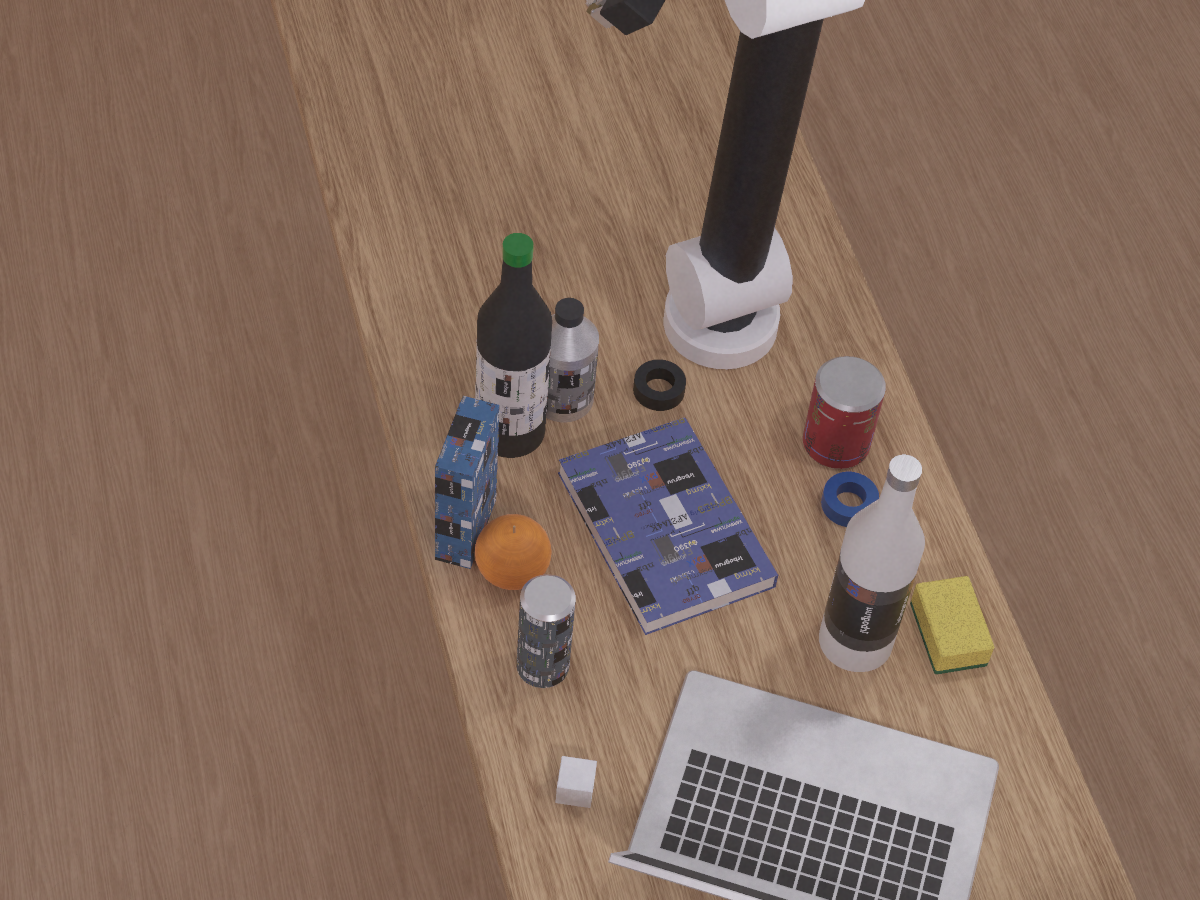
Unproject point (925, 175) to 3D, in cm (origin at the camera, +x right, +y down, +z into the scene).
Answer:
(53.2, -44.9, 365.6)

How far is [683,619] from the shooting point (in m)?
2.28

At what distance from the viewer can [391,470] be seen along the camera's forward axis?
324.6 centimetres

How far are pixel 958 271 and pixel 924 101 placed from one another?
0.38 meters

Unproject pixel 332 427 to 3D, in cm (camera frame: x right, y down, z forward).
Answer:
(-39.3, -3.3, 328.6)

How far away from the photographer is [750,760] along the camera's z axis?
217.6cm

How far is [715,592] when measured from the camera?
2.27m

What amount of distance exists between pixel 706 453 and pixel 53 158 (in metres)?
1.61

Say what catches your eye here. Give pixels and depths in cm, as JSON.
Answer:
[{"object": "can", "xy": [545, 630], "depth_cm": 213.1}, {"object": "sponge", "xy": [951, 625], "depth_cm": 225.1}]

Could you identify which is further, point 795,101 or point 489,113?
point 489,113

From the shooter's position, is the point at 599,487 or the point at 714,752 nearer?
the point at 714,752

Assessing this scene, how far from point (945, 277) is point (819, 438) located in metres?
1.23

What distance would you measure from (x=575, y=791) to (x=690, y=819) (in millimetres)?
114

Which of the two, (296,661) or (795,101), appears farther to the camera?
(296,661)

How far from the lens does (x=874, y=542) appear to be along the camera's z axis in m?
2.10

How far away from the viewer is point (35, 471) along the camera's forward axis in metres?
3.21

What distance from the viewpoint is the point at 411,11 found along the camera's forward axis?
2.78 meters

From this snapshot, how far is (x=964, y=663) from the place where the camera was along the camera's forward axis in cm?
225.2
